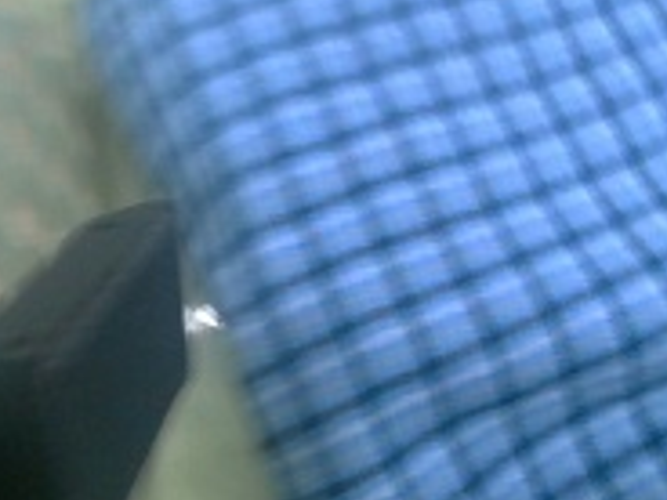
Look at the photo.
Input: Camera-to-surface at <85, 164> range?
Output: 17.6 cm
Input: camera to the surface at <541, 96> distance pls
Output: 15.0 cm
Input: How far does the camera sit from the surface at <317, 483>?
Output: 12.8 cm
Input: From the camera, how far is the surface at <639, 59>?
Output: 15.4 cm
Input: Determine whether the surface at <193, 179> is positioned at a distance of less than 40 cm from the camera.
Output: yes
